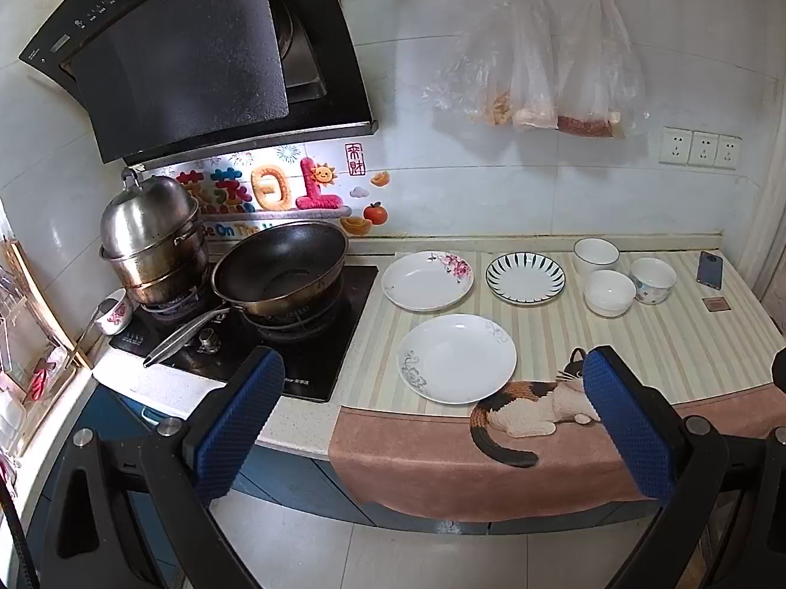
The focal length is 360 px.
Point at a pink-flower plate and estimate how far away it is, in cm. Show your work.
Location: (426, 280)
Opposite edges: (382, 282), (474, 282)
Span in pixels = 474 - 382 = 92 px
Actual span ~ 20.9 cm
Depth = focal length * actual span / span in pixels = 360 * 20.9 / 92 = 81.8 cm
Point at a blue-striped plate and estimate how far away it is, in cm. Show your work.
Location: (524, 277)
Opposite edges: (485, 279), (565, 279)
Span in pixels = 565 - 485 = 80 px
Actual span ~ 18.3 cm
Depth = focal length * actual span / span in pixels = 360 * 18.3 / 80 = 82.3 cm
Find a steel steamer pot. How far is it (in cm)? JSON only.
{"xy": [153, 242], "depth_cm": 63.3}
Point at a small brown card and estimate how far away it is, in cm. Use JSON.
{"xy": [716, 304], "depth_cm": 65.1}
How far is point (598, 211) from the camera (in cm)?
82.8
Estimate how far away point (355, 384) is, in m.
0.600
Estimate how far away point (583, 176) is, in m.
0.783
